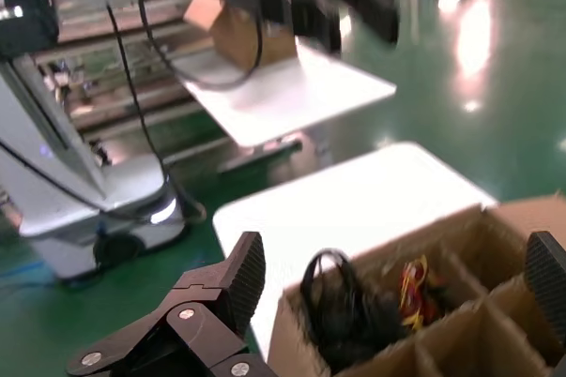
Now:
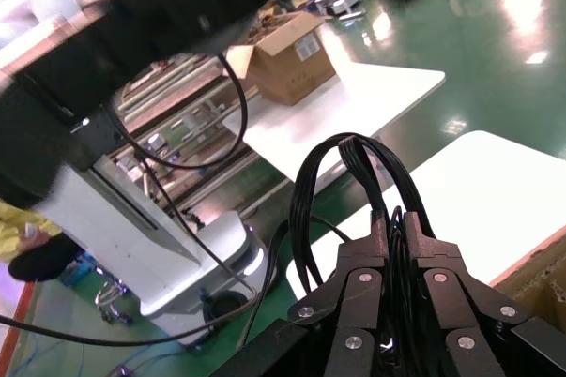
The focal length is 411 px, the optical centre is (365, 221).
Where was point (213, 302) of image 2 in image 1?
[108, 240]
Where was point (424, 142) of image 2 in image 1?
[358, 146]
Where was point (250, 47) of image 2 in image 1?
[220, 1]
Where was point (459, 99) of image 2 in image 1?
[398, 117]
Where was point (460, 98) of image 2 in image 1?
[399, 116]
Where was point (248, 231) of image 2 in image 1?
[165, 179]
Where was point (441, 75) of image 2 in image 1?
[392, 88]
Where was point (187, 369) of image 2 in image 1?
[53, 306]
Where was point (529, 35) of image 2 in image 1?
[470, 83]
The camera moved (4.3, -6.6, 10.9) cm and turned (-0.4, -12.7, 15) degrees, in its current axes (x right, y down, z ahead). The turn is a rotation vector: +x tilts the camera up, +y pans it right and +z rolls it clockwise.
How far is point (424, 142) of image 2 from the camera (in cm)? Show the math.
Match in image 1: (358, 146)
Lens distortion: small
Corrected for the turn = (358, 146) rotated by (0.4, 12.7, -15) degrees = (429, 134)
Parallax in y = 134 - 142 = -8 px, too small to triangulate
Estimated depth: about 240.7 cm
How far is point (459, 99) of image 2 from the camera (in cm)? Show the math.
Match in image 1: (398, 117)
Lens distortion: small
Corrected for the turn = (398, 117) rotated by (0.4, 12.7, -15) degrees = (462, 93)
Parallax in y = 93 - 99 = -6 px, too small to triangulate
Estimated depth: about 256.6 cm
